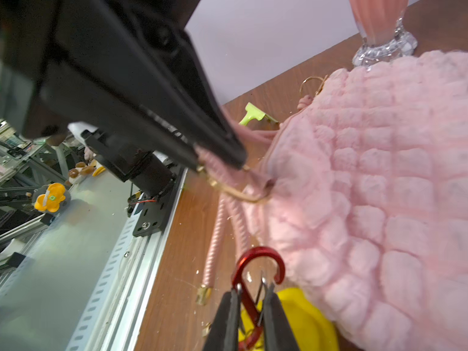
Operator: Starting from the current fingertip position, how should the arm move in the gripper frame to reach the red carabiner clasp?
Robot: I can touch the red carabiner clasp with my fingertips by moving 0.003 m right, 0.001 m down and 0.006 m back.
